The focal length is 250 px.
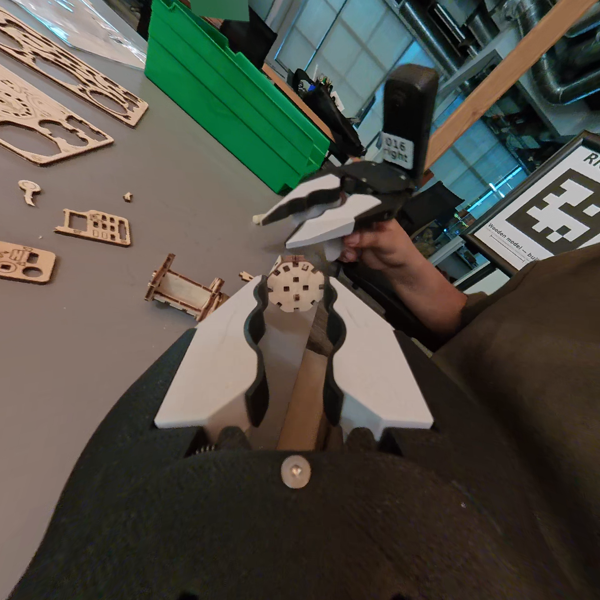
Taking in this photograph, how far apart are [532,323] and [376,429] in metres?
0.270

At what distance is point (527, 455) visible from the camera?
0.176m

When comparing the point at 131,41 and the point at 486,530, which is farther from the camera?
the point at 131,41

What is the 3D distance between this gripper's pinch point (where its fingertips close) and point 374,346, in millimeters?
78

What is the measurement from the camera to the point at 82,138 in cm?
21.2

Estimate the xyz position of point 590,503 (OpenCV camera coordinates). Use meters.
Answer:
(0.162, 0.114, 0.141)

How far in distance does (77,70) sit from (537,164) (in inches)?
240.04

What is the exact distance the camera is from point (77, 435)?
0.104m

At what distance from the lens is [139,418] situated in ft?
0.208

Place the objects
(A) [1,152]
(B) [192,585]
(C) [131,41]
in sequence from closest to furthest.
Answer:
(B) [192,585] < (A) [1,152] < (C) [131,41]

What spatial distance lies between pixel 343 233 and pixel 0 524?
242mm

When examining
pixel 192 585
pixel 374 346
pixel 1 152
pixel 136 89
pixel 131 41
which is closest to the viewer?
pixel 192 585

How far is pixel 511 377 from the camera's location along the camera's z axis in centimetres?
21.5

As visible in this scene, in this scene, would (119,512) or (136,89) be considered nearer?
(119,512)

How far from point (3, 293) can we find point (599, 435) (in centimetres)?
33.4

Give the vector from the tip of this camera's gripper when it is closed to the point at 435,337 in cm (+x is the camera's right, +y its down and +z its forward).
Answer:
(22.3, 7.7, 26.2)

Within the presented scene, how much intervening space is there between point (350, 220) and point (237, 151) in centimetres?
29.8

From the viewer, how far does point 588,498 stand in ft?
0.466

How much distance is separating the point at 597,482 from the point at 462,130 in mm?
2884

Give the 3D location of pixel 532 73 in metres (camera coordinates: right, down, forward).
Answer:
(2.575, -2.502, 2.786)

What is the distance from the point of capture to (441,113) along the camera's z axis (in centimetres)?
452.9

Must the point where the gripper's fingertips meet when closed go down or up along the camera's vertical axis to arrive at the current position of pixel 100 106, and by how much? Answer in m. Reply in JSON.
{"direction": "up", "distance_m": 0.182}

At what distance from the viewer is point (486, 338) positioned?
0.880 ft

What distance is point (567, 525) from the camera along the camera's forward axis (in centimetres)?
14.5

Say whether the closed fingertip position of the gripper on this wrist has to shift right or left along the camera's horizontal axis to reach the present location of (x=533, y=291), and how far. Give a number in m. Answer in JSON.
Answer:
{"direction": "right", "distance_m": 0.255}

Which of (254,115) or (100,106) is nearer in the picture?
(100,106)

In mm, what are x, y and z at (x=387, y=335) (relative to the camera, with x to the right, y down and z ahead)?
(31, 13, 91)
